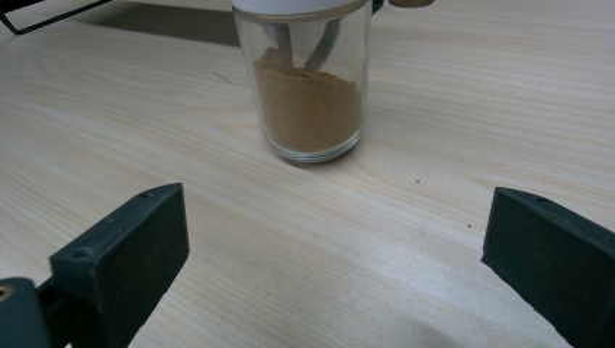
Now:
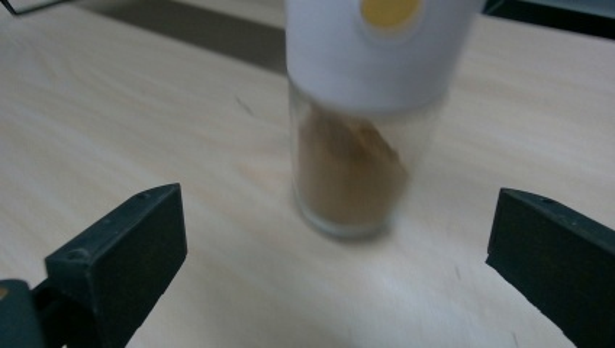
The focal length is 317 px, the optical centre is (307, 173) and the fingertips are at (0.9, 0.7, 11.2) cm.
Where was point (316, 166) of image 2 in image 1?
[274, 93]
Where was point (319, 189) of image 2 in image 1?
[281, 117]
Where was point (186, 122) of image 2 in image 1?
[171, 96]
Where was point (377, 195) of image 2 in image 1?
[334, 114]
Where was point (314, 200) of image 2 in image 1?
[279, 131]
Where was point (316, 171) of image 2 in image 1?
[275, 99]
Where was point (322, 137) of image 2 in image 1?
[273, 60]
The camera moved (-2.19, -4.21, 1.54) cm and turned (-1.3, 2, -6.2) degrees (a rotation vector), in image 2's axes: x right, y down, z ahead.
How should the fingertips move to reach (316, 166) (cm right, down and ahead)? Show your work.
Same point in image 1: (274, 93)
Lens distortion: small
Corrected for the turn = (274, 93) rotated by (1.3, -2, 6.2) degrees = (272, 81)
Disparity in y = 81 - 166 = -85 px
Pixels from centre = 81 - 173 = -92 px
Depth = (focal length · move down - pixels from centre · move ahead) / disparity = (317 · (-4.21) - (-92) · 1.54) / (-85) = (-1334.57 - (-141.68)) / (-85) = -1192.89 / (-85) = 14.0 cm
Right of the camera = (x - centre x) · depth / focal length = (316 - 307) · 14.0 / 317 = 0.4 cm
Down from the camera = (y - centre y) · depth / focal length = (166 - 173) · 14.0 / 317 = -0.3 cm
Offset = (right, down, depth) - fingertips = (0.4, -0.3, 14.0) - (0.9, 0.7, 11.2) = (-0.5, -1.0, 2.8) cm
Is that point where the fingertips would close? no
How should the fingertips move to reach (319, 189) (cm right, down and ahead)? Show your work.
Same point in image 1: (281, 117)
Lens distortion: small
Corrected for the turn = (281, 117) rotated by (1.3, -2, 6.2) degrees = (276, 106)
Disparity in y = 106 - 189 = -83 px
Pixels from centre = 106 - 173 = -67 px
Depth = (focal length · move down - pixels from centre · move ahead) / disparity = (317 · (-4.21) - (-67) · 1.54) / (-83) = (-1334.57 - (-103.18)) / (-83) = -1231.39 / (-83) = 14.8 cm
Right of the camera = (x - centre x) · depth / focal length = (319 - 307) · 14.8 / 317 = 0.6 cm
Down from the camera = (y - centre y) · depth / focal length = (189 - 173) · 14.8 / 317 = 0.7 cm
Offset = (right, down, depth) - fingertips = (0.6, 0.7, 14.8) - (0.9, 0.7, 11.2) = (-0.3, 0.0, 3.6) cm
Is that point where the fingertips would close? no
